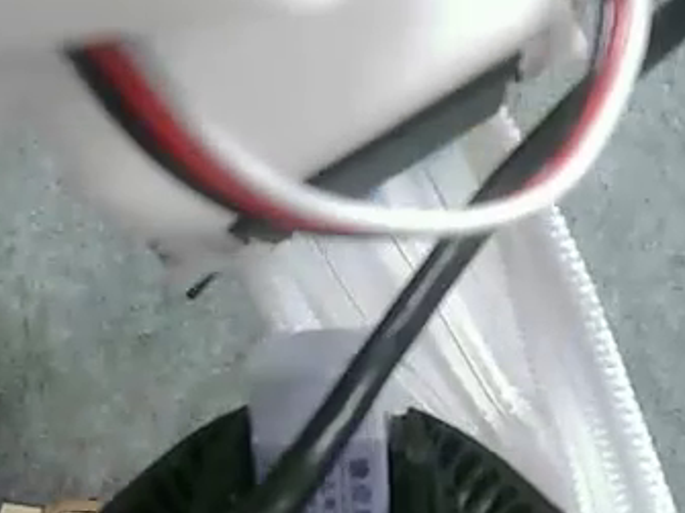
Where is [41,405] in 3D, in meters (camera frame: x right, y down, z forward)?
(-0.093, 0.046, 0.290)

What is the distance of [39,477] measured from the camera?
0.947 feet

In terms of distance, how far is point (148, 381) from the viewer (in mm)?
300

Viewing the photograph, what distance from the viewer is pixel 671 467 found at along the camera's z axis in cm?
36.2

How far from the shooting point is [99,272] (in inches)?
11.67

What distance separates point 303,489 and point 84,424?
198mm

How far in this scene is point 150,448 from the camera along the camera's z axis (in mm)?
299

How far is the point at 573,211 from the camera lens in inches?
13.82

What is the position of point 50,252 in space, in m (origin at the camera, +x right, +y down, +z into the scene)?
(-0.090, -0.001, 0.292)

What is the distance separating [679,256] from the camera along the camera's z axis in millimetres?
366

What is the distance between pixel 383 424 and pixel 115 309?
0.612 ft

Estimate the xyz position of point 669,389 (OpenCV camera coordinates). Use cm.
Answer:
(13.0, 5.3, 36.2)

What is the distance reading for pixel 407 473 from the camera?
125 millimetres

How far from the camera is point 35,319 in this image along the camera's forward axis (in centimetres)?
29.0

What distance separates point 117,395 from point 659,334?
8.15 inches
